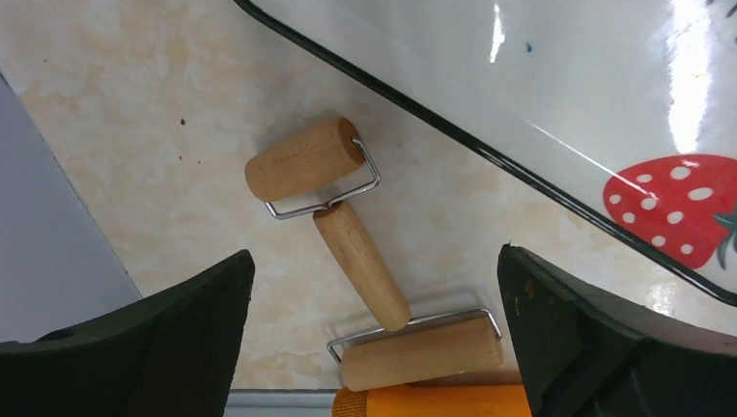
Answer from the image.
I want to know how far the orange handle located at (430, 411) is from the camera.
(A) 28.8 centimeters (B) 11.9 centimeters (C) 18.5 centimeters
A
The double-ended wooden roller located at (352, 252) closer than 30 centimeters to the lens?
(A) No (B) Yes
B
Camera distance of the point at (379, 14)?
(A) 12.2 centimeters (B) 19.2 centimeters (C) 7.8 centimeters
B
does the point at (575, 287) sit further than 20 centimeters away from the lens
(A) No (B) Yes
A
